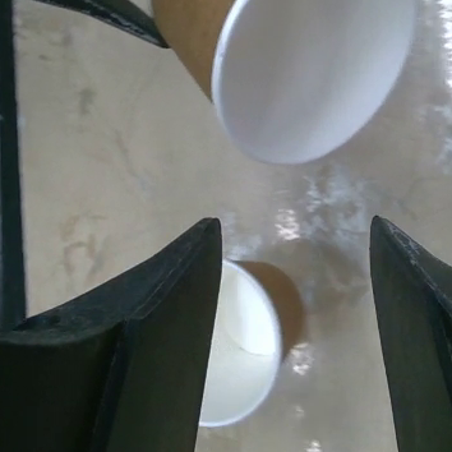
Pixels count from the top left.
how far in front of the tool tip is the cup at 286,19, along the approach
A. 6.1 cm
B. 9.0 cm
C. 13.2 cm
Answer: A
